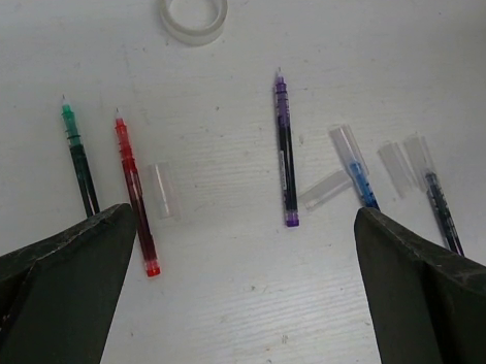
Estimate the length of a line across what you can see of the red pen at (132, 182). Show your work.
Real size ≈ 12.3 cm
Edges: (116, 111), (154, 275)
Size in the image = √((154 - 116)² + (275 - 111)²) = 168 px
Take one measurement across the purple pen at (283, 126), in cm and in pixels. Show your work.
Real size ≈ 12.2 cm
Edges: (278, 69), (292, 225)
Size in the image = √((292 - 278)² + (225 - 69)²) = 157 px
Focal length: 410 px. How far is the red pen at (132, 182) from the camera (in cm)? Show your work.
Depth = focal length · real size / size in the image = 410 · 12.3 / 168 = 30.0 cm
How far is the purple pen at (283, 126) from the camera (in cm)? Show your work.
Depth = focal length · real size / size in the image = 410 · 12.2 / 157 = 31.9 cm
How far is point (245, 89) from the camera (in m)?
0.31
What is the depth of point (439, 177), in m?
0.33
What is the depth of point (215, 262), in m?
0.30
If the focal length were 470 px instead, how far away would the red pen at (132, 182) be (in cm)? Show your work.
Depth = focal length · real size / size in the image = 470 · 12.3 / 168 = 34.4 cm
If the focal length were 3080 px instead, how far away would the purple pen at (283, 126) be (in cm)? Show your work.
Depth = focal length · real size / size in the image = 3080 · 12.2 / 157 = 239.3 cm
